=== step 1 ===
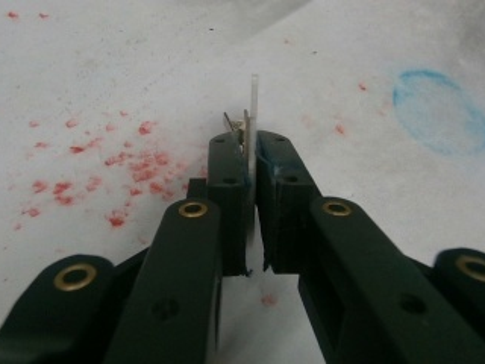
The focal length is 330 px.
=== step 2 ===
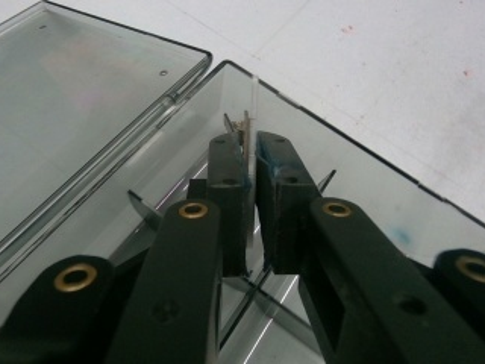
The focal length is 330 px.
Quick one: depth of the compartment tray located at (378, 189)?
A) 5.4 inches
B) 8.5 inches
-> A) 5.4 inches
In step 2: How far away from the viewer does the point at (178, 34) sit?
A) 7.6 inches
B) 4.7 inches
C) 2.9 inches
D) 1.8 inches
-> A) 7.6 inches
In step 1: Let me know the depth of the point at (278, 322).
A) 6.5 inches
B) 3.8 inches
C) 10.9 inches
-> B) 3.8 inches
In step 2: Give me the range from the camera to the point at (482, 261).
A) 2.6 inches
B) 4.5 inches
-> A) 2.6 inches
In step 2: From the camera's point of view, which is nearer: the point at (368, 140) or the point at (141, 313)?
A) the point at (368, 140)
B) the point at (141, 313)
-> B) the point at (141, 313)
